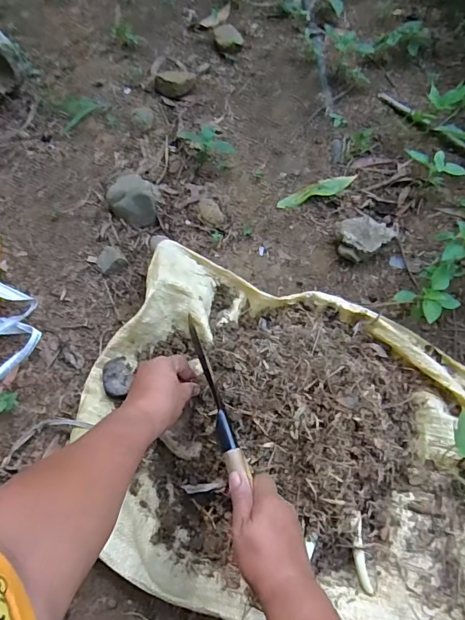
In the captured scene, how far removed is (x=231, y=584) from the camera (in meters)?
0.533

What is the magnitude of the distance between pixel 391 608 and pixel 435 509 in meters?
0.125

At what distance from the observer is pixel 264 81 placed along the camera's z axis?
0.988m

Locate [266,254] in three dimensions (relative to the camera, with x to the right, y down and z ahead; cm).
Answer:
(5.8, -9.5, 76.2)

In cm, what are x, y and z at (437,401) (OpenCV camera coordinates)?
(28.0, 12.5, 61.3)

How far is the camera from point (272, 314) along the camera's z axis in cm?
68.5

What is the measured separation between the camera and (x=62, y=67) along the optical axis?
3.325 ft

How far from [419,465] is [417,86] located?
76.9 centimetres

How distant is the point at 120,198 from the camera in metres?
0.777

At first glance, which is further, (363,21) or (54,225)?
(363,21)

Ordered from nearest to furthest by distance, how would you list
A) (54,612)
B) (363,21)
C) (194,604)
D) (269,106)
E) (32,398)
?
(54,612)
(194,604)
(32,398)
(269,106)
(363,21)

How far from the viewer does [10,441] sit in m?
0.618

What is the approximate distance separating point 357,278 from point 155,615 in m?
0.545

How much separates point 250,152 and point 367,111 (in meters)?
0.254

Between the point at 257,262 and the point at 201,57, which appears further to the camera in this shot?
the point at 201,57

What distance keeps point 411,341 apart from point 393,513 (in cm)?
24.3

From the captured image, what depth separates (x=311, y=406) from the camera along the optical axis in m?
0.525

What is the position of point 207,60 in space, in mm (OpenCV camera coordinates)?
(-57, -573, 1029)

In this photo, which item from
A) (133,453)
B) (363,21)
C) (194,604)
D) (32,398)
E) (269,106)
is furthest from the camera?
(363,21)

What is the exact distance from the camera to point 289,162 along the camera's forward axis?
0.868 meters

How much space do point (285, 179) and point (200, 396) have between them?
477 mm

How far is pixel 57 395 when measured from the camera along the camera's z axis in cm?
64.8

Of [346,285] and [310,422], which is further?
[346,285]
